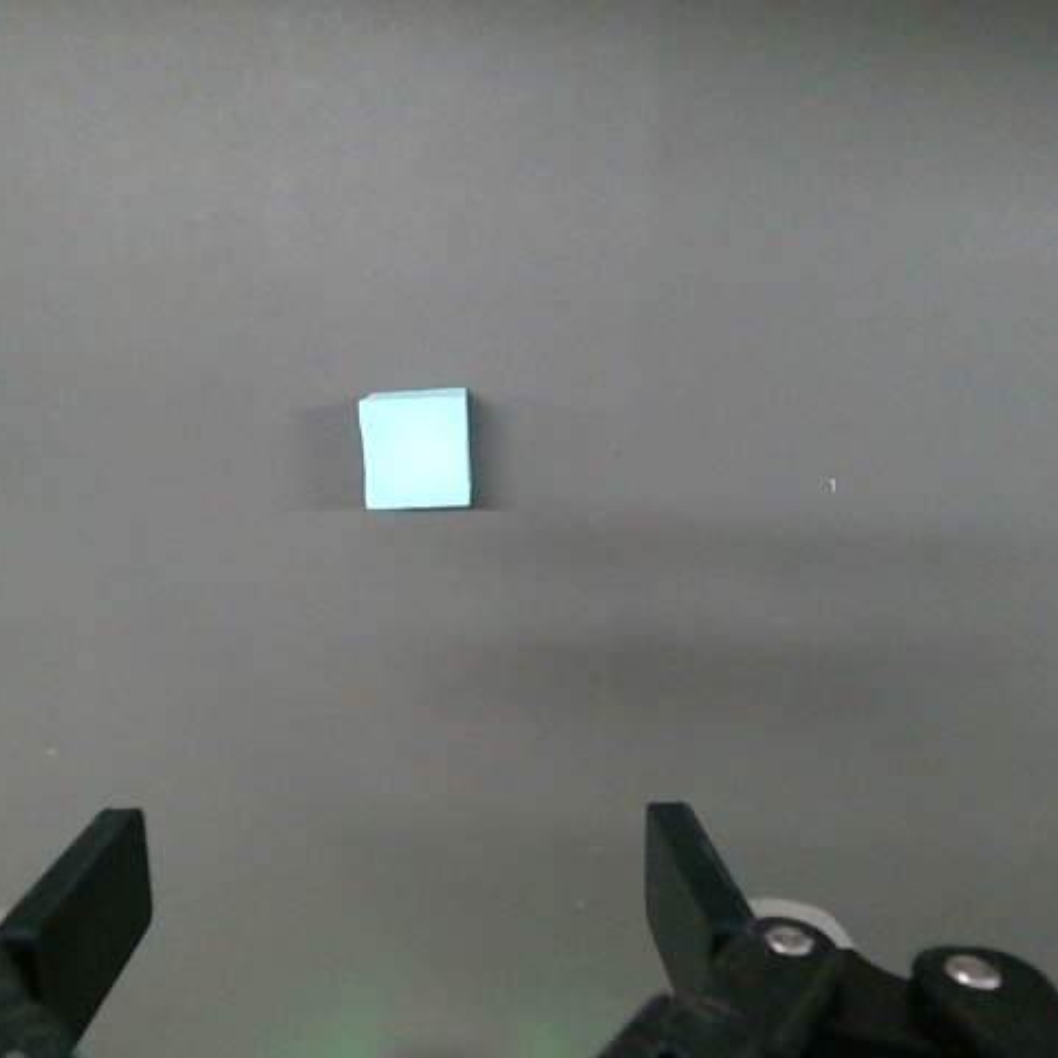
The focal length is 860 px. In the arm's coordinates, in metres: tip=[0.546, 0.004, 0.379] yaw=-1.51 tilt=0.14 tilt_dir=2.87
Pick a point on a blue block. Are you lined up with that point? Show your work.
Blue block: at (415, 428)
Where the gripper would land: (464, 510)
Offset right in the image ≈ -0.027 m
Offset up in the image ≈ 0.049 m
Image right, in the arm's axes = (cos(yaw), sin(yaw)) = (cos(-1.51), sin(-1.51)) = (0.061, -0.998)
Image up, in the arm's axes = (-sin(yaw), cos(yaw)) = (0.998, 0.061)
Move = offset right × image right + offset up × image up = -0.027 × (0.061, -0.998) + 0.049 × (0.998, 0.061) = (0.047, 0.030) m
Target = tip + move = (0.546, 0.004) + (0.047, 0.030) = (0.593, 0.034) m
Length of the move = √(0.047² + 0.030²) = 0.056 m
Lined up (within 0.02 m)? 0.056 ≥ 0.02, so no
